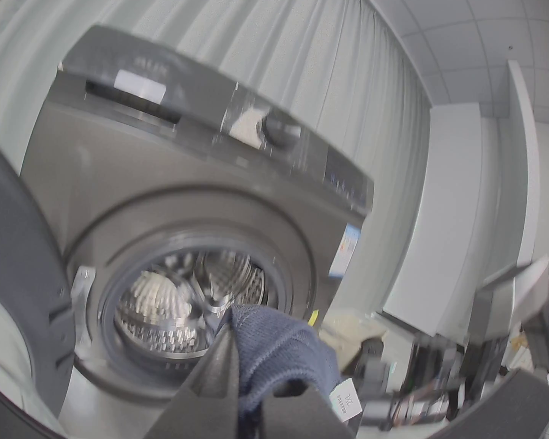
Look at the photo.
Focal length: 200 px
Quick one: pixel <97, 113> or pixel <261, 244>, which is farther out from the camera? Pixel <261, 244> is further.
Could you tell me how far apart pixel <284, 73> and pixel <261, 244> really are? Roughly 930 millimetres in a straight line.
Pixel <166, 88> or pixel <370, 331>, which one's closer? Going with pixel <166, 88>.
Depth reading at pixel <284, 73>? Around 841 millimetres.
What's the distance from my viewpoint to pixel <393, 207>? Pixel <393, 207> sits about 1682 millimetres away.
Tell me how far into the scene pixel <230, 126> sits, measured from the camera. 229 millimetres.
what is distance between pixel <370, 331> and pixel <166, 88> Roughly 1211 millimetres.
In the actual world, pixel <97, 113> is how far from pixel <230, 126>? Approximately 162 millimetres.
